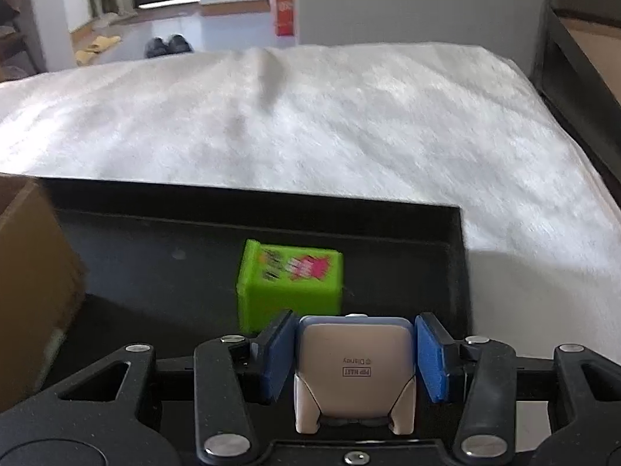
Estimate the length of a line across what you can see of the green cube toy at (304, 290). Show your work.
True span ≈ 4.9 cm
Opposite edges: (237, 285), (341, 293)
Span in the image = sqrt((341 - 237)^2 + (293 - 285)^2) = 104 px
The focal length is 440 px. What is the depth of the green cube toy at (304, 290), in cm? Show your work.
Distance from the camera = focal length * true span / span in the image = 440 * 4.9 / 104 = 20.7 cm
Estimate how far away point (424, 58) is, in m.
0.53
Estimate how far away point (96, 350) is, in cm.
20.9
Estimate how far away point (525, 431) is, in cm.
17.9
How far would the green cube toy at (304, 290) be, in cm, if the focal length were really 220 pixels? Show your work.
Distance from the camera = focal length * true span / span in the image = 220 * 4.9 / 104 = 10.4 cm
